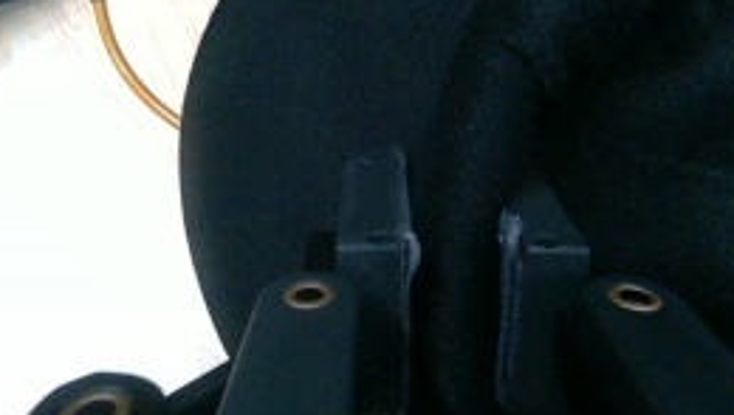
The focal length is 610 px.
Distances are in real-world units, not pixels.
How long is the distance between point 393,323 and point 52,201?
0.35 meters

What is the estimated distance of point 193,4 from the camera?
16.39 inches

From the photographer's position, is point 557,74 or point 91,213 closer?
point 557,74

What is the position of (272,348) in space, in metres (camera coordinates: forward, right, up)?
(0.066, -0.010, -0.015)

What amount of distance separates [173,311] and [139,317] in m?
0.02

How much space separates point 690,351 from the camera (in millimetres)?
64

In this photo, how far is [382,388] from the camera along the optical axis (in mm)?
85

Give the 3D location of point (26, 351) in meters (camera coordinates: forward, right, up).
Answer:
(0.355, -0.195, -0.082)

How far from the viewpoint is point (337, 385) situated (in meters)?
0.06

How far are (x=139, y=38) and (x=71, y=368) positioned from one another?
0.698 ft

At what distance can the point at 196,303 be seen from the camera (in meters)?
0.37

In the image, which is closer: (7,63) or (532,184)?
(532,184)

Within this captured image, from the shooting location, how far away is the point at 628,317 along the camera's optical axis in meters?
0.07

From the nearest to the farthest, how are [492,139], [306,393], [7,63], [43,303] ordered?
[306,393], [492,139], [43,303], [7,63]

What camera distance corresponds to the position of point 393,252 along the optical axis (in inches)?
3.18

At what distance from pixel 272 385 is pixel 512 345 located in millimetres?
37

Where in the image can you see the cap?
(650,49)

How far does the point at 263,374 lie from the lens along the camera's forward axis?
0.06 meters
